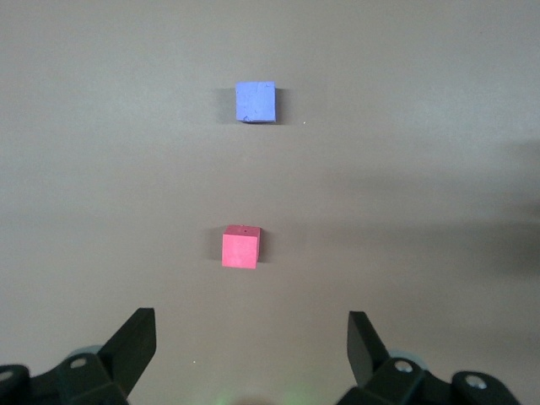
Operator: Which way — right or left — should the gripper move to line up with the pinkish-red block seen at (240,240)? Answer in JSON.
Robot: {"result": "left"}
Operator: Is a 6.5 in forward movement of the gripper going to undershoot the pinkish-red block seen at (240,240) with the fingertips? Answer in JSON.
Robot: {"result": true}
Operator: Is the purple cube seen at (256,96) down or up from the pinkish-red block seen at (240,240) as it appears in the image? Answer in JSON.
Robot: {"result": "up"}
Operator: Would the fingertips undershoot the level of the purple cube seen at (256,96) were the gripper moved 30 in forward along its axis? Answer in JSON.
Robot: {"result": false}
